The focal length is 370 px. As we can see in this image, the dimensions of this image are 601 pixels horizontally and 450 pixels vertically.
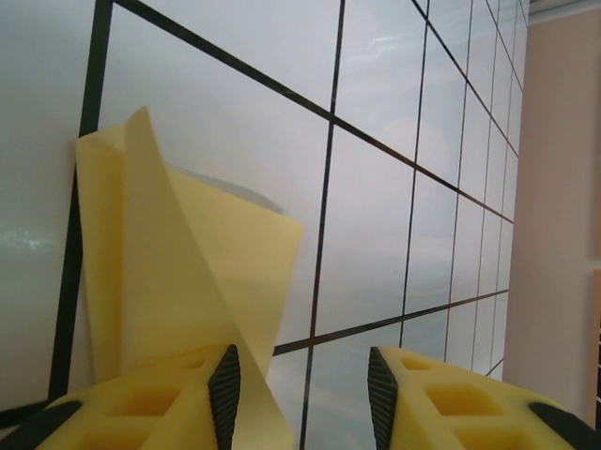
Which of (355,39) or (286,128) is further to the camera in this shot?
(355,39)

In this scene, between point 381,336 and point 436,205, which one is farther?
point 436,205

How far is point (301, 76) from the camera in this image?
0.15 meters

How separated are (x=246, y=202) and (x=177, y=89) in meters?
0.04

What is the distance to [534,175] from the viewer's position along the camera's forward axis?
59.8 cm

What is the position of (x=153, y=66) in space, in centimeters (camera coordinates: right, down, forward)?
(-3.9, -4.4, 10.0)

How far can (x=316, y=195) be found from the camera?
0.16m

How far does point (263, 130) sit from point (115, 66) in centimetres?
5.3

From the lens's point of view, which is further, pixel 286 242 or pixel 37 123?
pixel 286 242

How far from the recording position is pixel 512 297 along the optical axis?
0.60 metres

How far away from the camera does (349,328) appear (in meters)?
0.19

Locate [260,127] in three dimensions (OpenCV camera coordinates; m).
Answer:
(-0.014, -0.036, 0.132)

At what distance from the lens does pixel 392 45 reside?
0.21 metres

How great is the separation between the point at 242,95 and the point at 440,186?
0.674 ft

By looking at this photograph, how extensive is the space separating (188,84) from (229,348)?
0.247 ft

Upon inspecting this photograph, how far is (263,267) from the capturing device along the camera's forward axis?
125 mm

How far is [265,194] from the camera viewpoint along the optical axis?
135 mm
